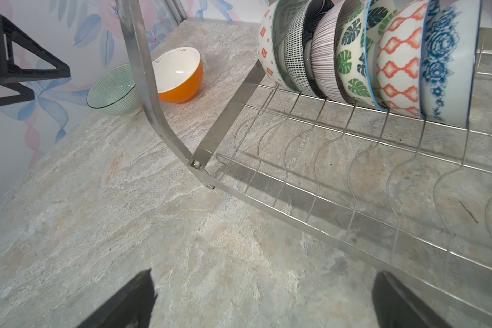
For the fingers to line up with the blue floral bowl seen at <451, 35>, the hand should shift 16.0 centimetres right.
Counting only the direction the gripper points, the blue floral bowl seen at <451, 35> is ahead of the jaw tips by 15.1 centimetres.
Measured along the approach axis, the fingertips are short of the rack seen at <476, 209> by 12.1 centimetres.
To line up with the rack seen at <476, 209>, the gripper must shift right.
